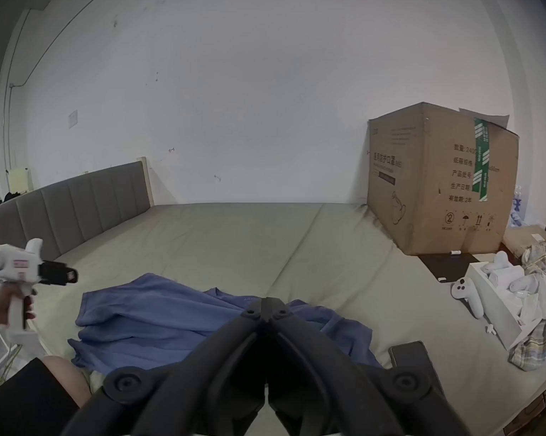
- Between point (371, 95) and the large brown cardboard box seen at (440, 181), which is at greater depth?
- Point (371, 95), I'd say.
- how far apart the bed seen at (219, 240) and point (269, 204)
[meters] Round it.
- Around 0.49 m, point to point.
- The bed seen at (219, 240) or point (267, 97): which one is farther away from the camera?
- It would be point (267, 97).
- Camera-to-point (98, 213) range (meters)? Round it.
- Somewhere near 0.87 m.
